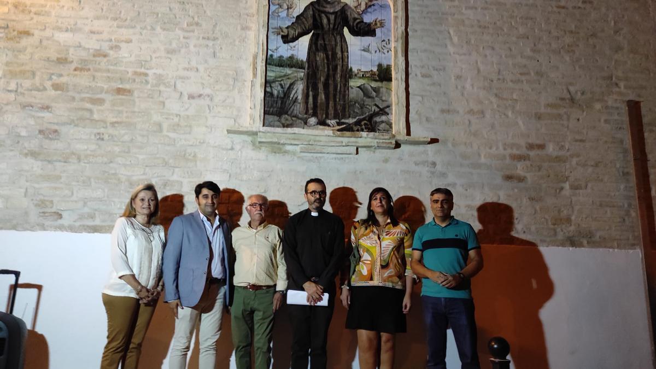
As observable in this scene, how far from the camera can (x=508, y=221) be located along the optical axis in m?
5.05

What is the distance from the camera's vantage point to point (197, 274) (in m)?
3.69

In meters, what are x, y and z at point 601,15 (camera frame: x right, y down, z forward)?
(3.07, -1.90, 5.70)

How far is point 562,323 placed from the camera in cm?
481

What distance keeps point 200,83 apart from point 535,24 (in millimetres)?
3654

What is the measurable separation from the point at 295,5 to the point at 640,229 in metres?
4.20

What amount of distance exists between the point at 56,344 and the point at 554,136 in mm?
5106

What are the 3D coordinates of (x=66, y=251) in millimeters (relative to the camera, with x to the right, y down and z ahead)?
(-2299, 591, 4473)

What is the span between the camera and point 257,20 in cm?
520

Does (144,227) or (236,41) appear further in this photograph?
(236,41)

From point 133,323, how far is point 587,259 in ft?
13.7

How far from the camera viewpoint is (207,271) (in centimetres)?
375

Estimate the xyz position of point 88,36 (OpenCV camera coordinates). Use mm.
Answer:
(-2357, -1457, 5004)

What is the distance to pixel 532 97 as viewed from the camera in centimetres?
538

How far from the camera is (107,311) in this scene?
11.7 ft

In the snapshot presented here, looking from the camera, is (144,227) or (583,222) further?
(583,222)

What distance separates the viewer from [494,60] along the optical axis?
214 inches

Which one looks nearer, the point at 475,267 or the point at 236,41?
the point at 475,267

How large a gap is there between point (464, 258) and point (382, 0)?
9.96 ft

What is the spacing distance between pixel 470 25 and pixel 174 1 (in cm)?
312

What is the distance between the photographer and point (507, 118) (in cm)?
530
